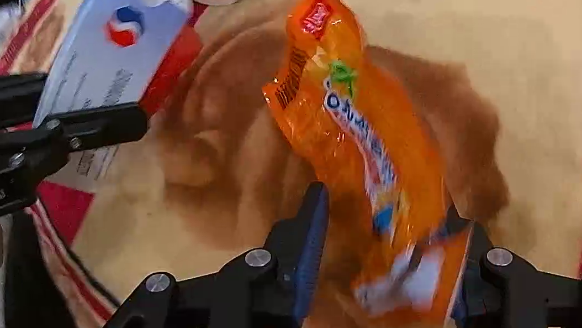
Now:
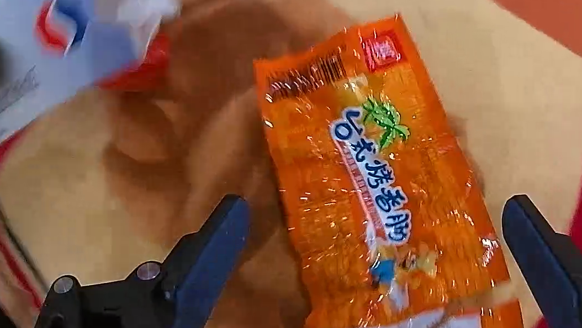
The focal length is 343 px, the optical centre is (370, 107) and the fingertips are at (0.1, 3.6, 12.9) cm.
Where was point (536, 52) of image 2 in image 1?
out of view
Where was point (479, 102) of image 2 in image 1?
[476, 48]
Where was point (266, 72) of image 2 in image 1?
[275, 85]
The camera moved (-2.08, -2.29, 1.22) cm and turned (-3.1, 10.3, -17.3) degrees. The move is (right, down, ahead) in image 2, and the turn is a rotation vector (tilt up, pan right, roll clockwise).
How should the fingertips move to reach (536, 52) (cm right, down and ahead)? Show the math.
Match in image 1: out of view, so can't triangulate
Depth by eye: about 17.0 cm
Right of the camera: about 9.1 cm
Down from the camera: about -3.0 cm
Offset = (right, down, depth) - fingertips = (9.1, -3.0, 17.0) - (0.1, 3.6, 12.9) = (9.0, -6.6, 4.1) cm
Between the fingers? no
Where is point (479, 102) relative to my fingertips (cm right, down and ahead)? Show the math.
Match in image 1: (476, 48)
Lens distortion: small
Corrected for the turn = (476, 48) rotated by (3.1, -10.3, 17.3) degrees = (428, 56)
Parallax in x = 428 - 479 = -51 px
Pixels from centre = 428 - 370 = 58 px
Depth = (focal length * move right - pixels from centre * move ahead) / parallax = (343 * (-2.08) - 58 * 1.22) / (-51) = (-713.44 - 70.76) / (-51) = -784.2 / (-51) = 15.4 cm
Right of the camera: about 5.1 cm
Down from the camera: about -0.3 cm
Offset = (right, down, depth) - fingertips = (5.1, -0.3, 15.4) - (0.1, 3.6, 12.9) = (5.0, -3.9, 2.5) cm
Between the fingers? no
